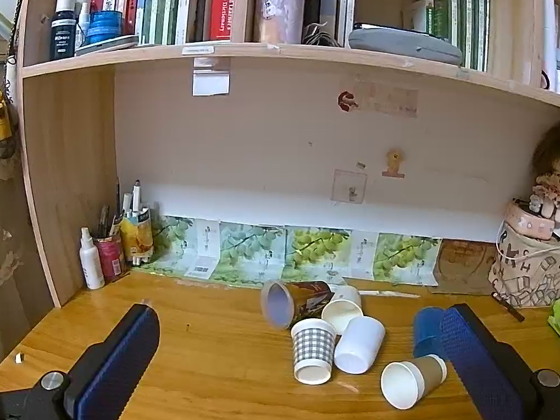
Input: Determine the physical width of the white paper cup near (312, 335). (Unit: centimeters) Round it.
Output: I'd say 6 cm.
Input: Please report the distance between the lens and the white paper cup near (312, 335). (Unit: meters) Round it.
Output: Depth: 0.48 m.
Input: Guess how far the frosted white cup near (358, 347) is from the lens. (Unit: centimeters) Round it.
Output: Close to 47 cm.
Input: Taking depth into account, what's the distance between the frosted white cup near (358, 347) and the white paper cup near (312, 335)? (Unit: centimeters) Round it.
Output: I get 7 cm.
